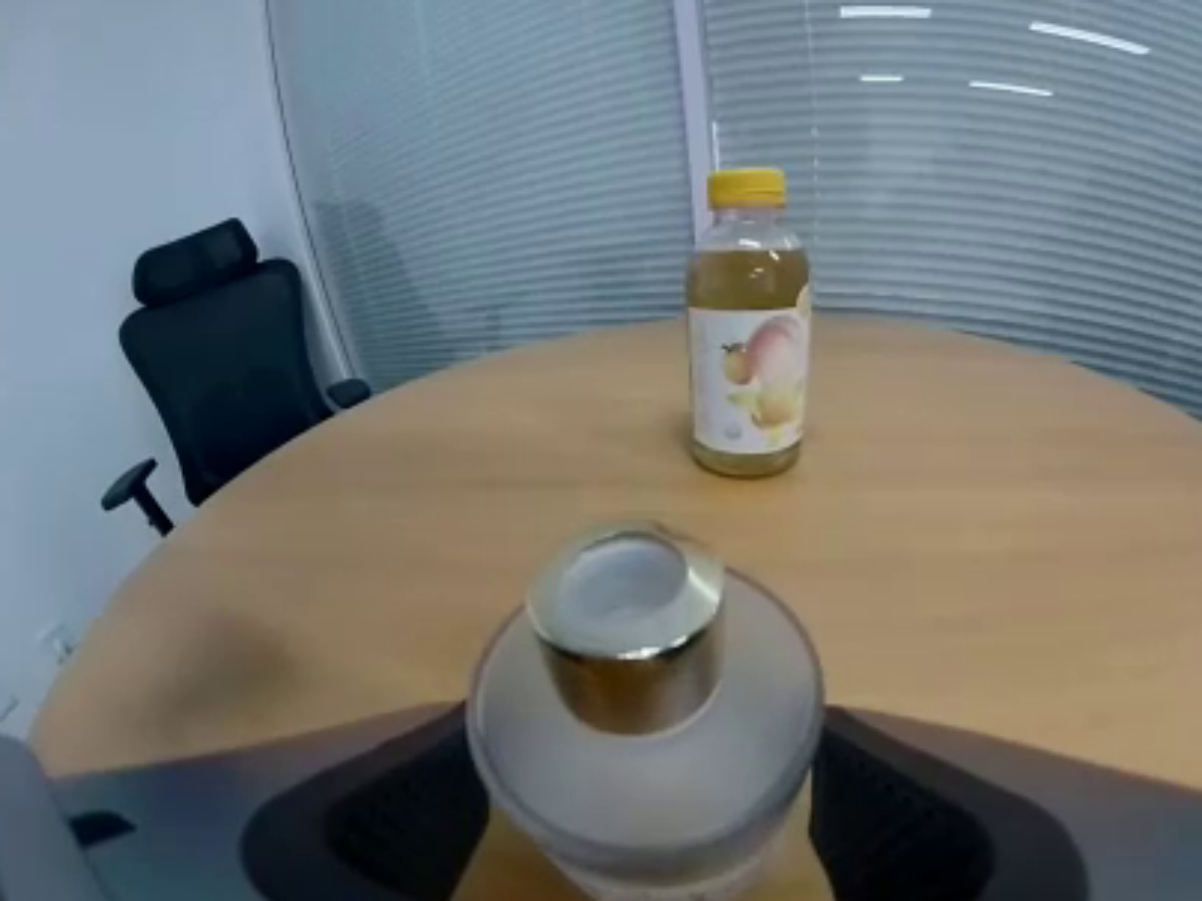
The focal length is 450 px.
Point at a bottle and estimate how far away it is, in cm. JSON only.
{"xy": [753, 264], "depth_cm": 20.5}
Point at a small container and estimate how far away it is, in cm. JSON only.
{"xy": [645, 711], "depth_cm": 6.1}
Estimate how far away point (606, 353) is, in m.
0.553
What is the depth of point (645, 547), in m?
0.068
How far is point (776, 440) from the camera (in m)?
0.251
